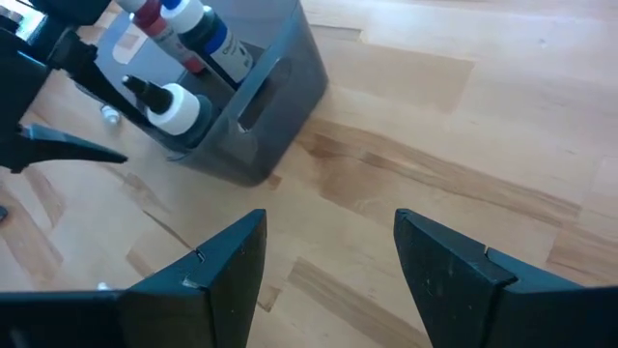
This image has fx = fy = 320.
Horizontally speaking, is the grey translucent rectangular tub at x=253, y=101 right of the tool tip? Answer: No
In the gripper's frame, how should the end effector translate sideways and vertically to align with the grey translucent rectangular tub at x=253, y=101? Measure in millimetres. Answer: 44 millimetres left; 29 millimetres up.
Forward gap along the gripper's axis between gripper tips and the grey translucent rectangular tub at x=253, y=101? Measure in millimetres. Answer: 96 millimetres forward.
